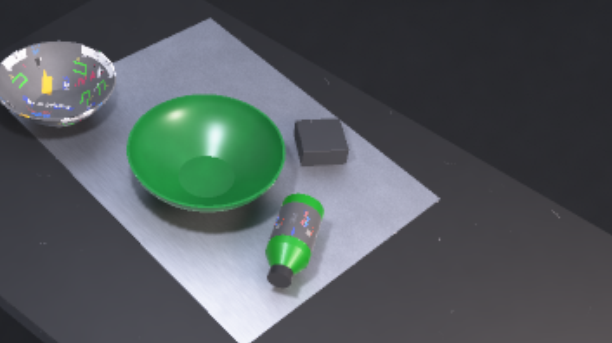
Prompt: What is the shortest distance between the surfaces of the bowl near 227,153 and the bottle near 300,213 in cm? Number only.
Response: 2

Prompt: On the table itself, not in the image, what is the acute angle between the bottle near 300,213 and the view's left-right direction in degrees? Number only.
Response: 76

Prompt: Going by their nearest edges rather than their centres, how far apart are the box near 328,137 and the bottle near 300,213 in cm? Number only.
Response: 10

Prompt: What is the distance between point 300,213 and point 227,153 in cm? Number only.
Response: 18

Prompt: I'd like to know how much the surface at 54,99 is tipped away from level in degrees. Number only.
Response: 1

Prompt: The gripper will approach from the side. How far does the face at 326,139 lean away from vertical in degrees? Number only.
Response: 90

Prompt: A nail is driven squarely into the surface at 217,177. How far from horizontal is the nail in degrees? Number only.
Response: 90

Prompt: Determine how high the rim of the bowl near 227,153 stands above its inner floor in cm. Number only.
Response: 6

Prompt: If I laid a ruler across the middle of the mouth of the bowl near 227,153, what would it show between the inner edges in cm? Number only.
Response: 20

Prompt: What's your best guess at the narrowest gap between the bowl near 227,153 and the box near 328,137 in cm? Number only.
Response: 4

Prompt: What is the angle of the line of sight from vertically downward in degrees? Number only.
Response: 43

